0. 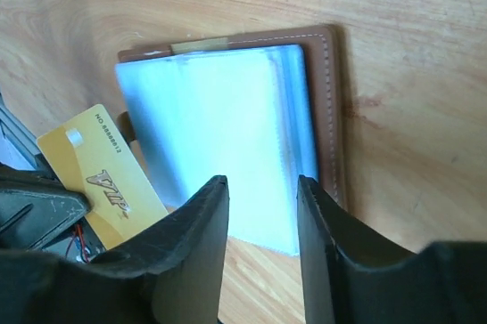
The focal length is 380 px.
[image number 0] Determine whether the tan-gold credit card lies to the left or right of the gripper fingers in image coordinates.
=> left
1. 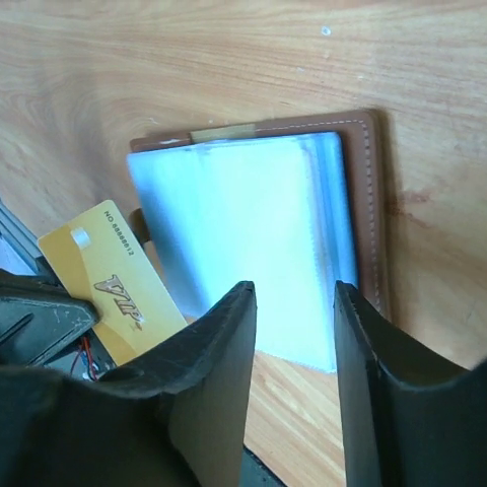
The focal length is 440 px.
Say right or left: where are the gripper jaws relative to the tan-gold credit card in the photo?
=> right
